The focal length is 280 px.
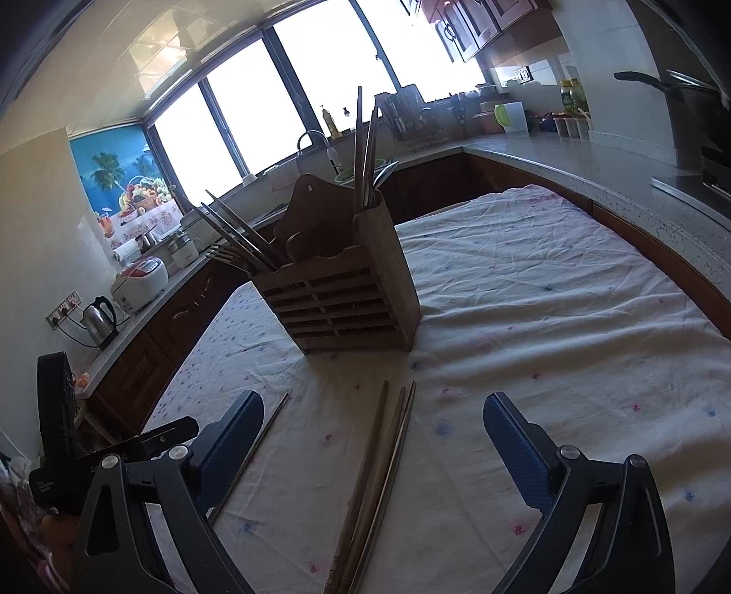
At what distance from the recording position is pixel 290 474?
7.88 inches

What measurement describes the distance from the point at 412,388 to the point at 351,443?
69mm

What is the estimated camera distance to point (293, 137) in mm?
1696

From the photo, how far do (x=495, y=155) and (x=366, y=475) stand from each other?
880 mm

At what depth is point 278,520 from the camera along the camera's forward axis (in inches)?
6.52

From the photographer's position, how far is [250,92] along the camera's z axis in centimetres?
146.5

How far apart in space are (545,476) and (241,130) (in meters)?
2.389

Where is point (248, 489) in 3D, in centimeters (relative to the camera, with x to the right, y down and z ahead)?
(-10.9, 15.6, 19.7)

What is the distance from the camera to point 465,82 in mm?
1319

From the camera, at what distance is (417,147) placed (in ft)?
4.606

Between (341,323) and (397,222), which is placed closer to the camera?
(341,323)

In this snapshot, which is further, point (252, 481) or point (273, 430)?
point (273, 430)

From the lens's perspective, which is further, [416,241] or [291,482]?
[416,241]

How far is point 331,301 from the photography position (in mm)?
261

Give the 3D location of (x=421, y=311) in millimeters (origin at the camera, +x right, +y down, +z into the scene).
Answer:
(55, -2, 305)

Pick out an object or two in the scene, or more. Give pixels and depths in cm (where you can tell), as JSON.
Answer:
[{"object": "single chopstick", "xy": [271, 420], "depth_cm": 26.0}, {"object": "kettle", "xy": [98, 315]}]

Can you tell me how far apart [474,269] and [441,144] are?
4.445 ft

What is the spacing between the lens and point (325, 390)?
26.8cm
